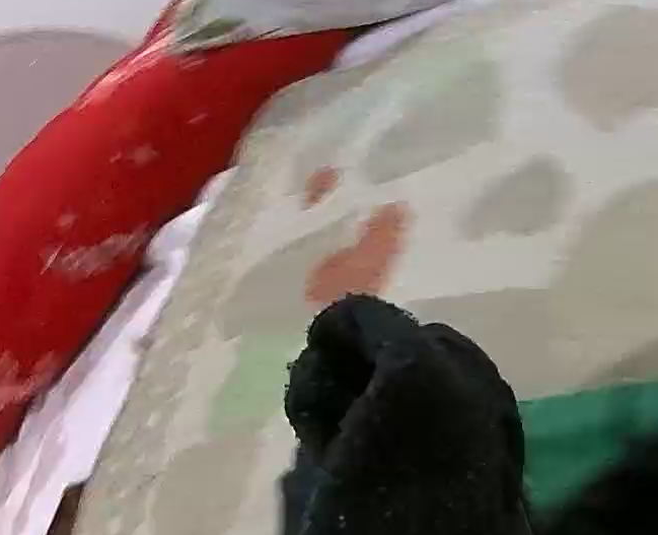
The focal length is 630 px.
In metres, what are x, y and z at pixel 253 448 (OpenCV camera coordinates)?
(-0.048, 0.110, 0.373)

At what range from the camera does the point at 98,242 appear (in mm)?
781

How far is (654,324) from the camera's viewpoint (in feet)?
0.720

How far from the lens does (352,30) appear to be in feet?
2.454

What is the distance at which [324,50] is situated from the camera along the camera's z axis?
0.750 m

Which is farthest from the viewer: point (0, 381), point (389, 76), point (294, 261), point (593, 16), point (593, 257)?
point (0, 381)

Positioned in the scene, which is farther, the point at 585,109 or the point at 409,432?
the point at 585,109

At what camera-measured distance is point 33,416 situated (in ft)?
2.840

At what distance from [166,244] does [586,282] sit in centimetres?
61.6

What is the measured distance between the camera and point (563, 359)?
0.801 ft

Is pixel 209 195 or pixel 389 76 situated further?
pixel 209 195

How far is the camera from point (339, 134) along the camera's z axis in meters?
0.566

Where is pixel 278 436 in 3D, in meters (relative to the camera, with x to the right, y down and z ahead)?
(-0.032, 0.099, 0.361)

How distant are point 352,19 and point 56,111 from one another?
1.351 m

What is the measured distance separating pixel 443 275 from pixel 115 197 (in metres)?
0.556

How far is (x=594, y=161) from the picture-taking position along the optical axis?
303 mm

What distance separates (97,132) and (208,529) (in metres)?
0.581

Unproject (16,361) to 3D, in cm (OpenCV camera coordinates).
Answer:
(-45.7, 12.0, 81.7)

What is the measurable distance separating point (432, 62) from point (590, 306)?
33.2cm

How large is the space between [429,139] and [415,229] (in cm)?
9.0

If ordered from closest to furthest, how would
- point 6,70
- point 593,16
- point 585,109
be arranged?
point 585,109
point 593,16
point 6,70

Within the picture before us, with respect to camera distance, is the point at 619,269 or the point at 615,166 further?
the point at 615,166

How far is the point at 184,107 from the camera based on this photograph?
75.8 cm
